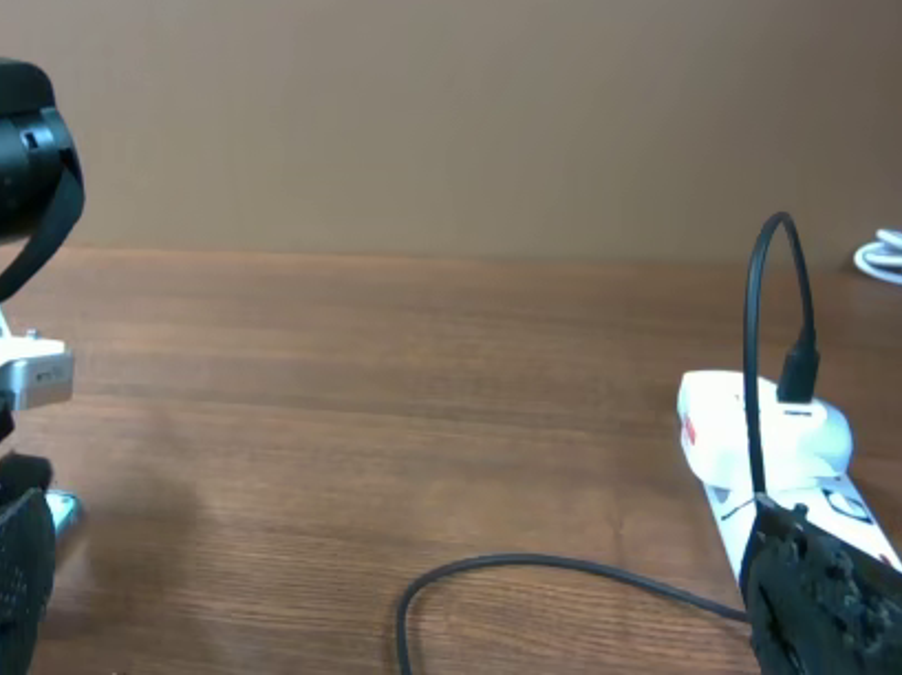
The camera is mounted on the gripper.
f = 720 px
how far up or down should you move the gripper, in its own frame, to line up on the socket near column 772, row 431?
12.5 cm down
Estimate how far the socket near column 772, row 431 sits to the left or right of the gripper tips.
16.6 cm right
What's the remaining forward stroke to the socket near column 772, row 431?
19.1 cm
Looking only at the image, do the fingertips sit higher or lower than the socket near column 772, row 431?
lower
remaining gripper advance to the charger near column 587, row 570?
16.6 cm
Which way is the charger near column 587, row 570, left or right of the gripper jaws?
right
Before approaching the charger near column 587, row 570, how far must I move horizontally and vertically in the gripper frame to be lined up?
8.3 cm right and 18.2 cm down
